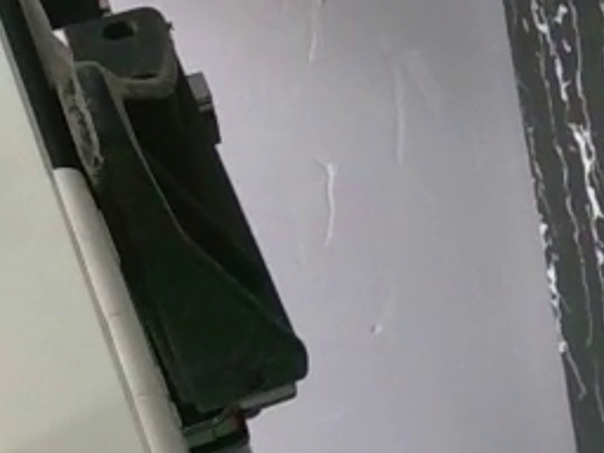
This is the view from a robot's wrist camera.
Say which is nearer to the lens: the remote control near (x=67, y=381) or point (x=279, y=272). Answer: the remote control near (x=67, y=381)
How far away from the viewer does point (x=232, y=90) sit? (Unit: cm) Roughly is fine. Don't use digits. Answer: seventy-four centimetres
Distance of point (x=241, y=409) from camera < 10 centimetres? Answer: nope
distance from camera to point (x=600, y=435)? (Unit: cm) Roughly is fine. Don't use digits. Answer: sixty-six centimetres
Would you say point (x=348, y=10) sits under 50 centimetres away from the camera? Answer: nope
